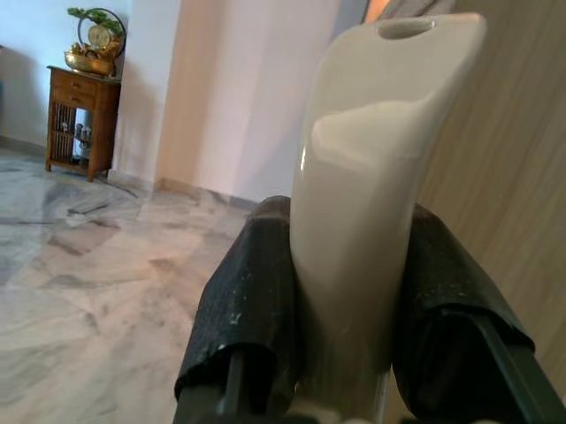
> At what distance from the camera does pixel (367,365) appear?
6.4 cm
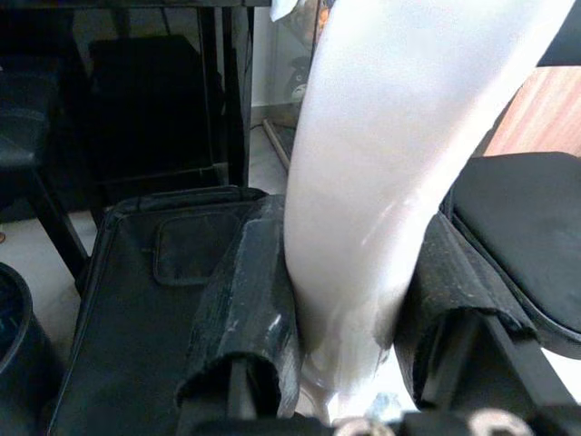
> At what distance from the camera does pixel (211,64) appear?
83.3 cm
